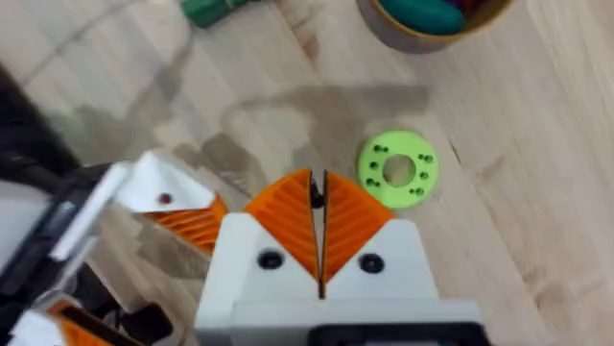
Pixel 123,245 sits 42.4 centimetres from the camera.
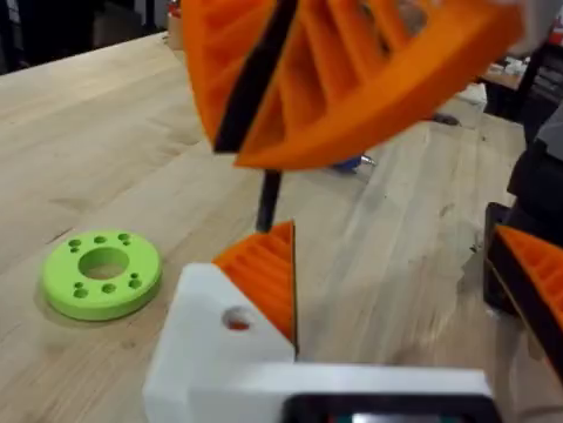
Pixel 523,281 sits 16.3 centimetres from the camera.
